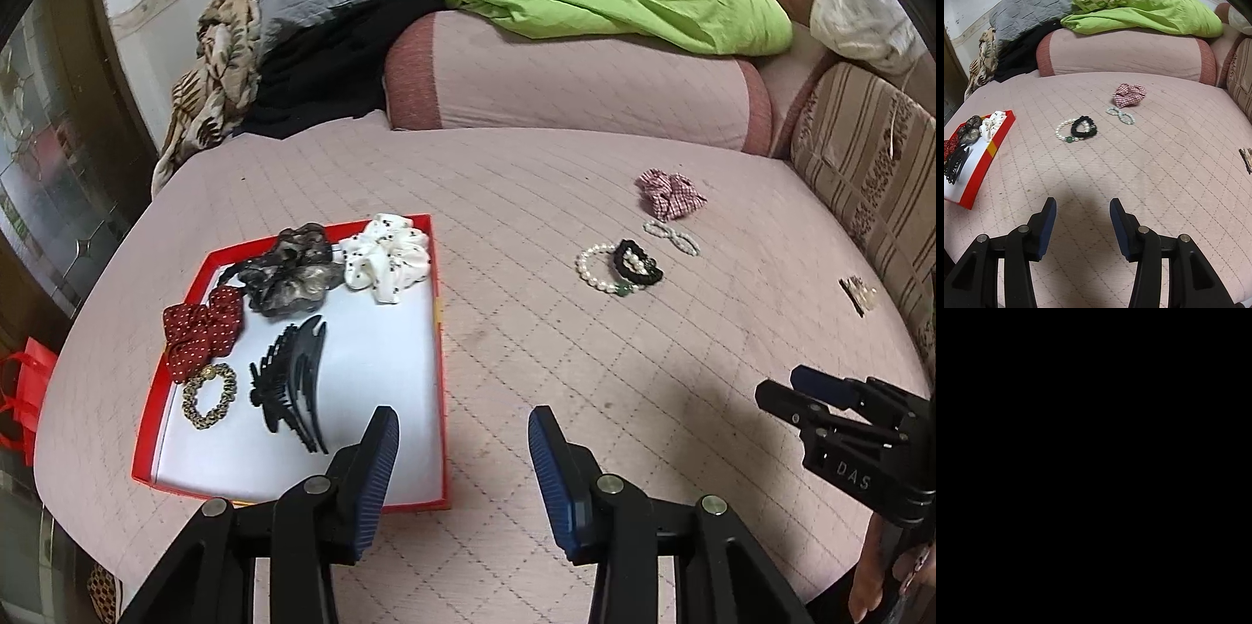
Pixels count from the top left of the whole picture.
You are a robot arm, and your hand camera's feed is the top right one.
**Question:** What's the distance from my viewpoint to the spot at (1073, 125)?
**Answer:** About 11.0 inches.

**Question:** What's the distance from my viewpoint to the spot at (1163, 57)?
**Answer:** About 16.6 inches.

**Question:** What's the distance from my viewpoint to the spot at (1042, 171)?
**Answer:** About 8.9 inches.

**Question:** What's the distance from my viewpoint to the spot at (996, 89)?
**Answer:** About 20.2 inches.

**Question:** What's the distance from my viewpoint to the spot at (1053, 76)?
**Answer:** About 21.7 inches.

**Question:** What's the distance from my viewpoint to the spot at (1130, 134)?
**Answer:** About 10.4 inches.

